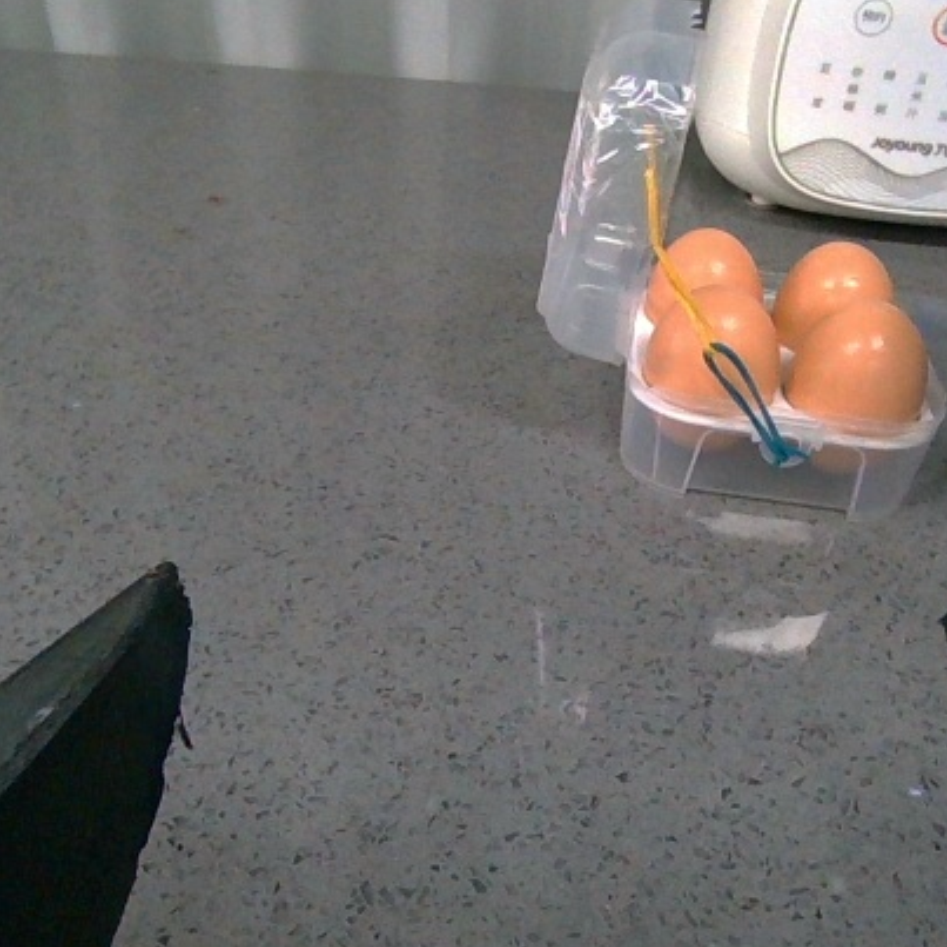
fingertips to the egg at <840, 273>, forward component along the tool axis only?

22 centimeters

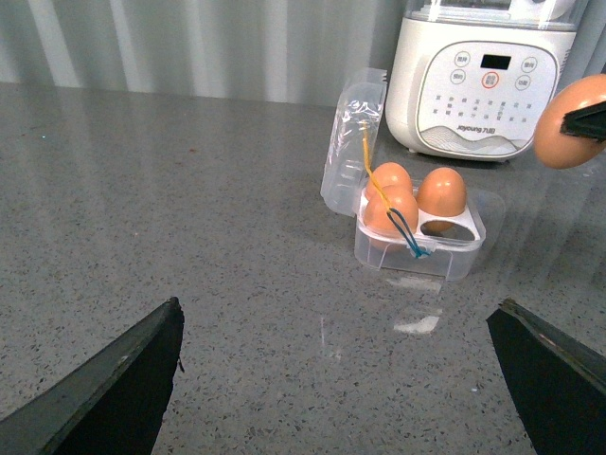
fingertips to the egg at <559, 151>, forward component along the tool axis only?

16 centimeters

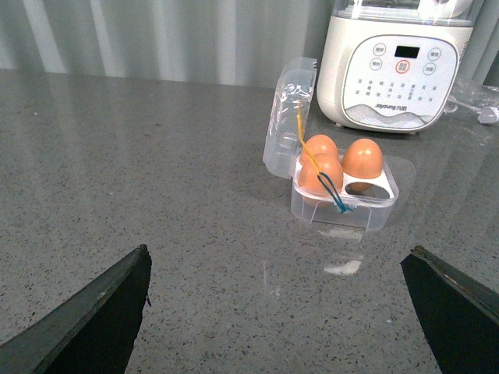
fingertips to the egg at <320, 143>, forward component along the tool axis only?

23 centimeters

